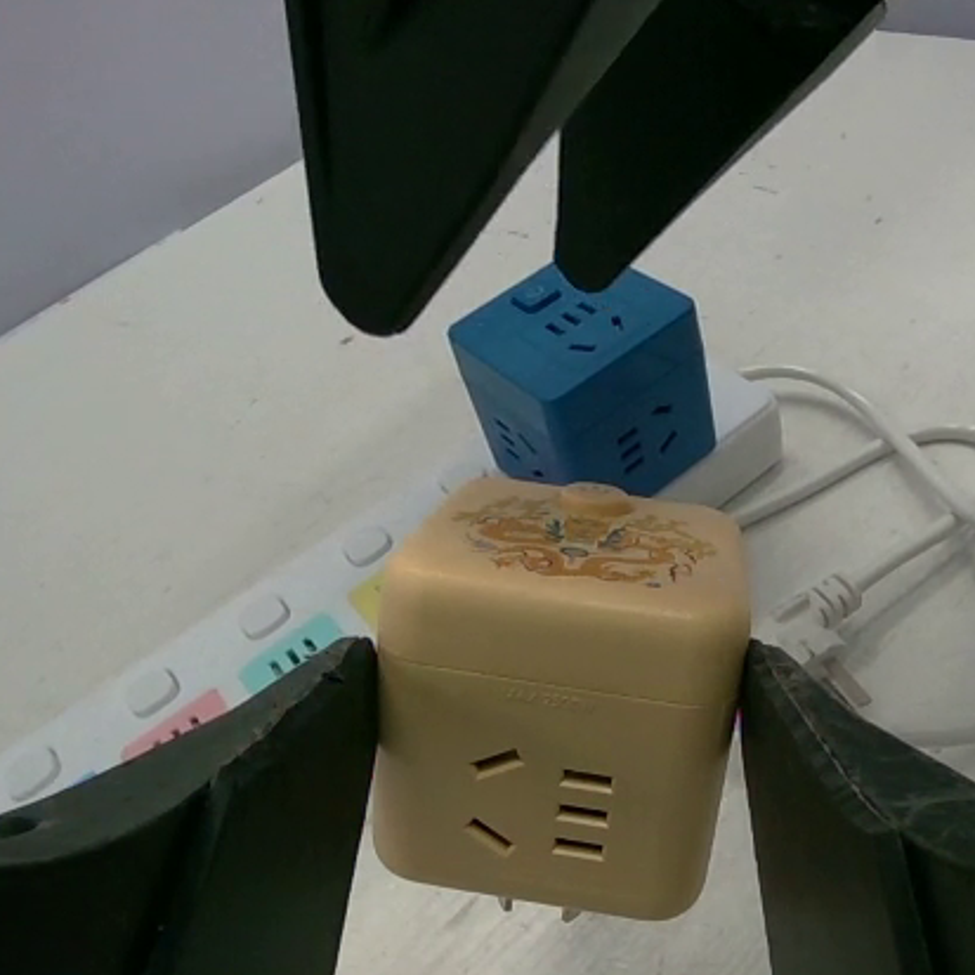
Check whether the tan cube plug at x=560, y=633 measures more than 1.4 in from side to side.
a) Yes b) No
a
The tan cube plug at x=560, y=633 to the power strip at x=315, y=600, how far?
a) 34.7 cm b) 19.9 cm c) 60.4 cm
b
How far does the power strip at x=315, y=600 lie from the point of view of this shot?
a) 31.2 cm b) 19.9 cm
a
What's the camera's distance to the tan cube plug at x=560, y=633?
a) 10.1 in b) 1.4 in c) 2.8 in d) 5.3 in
d
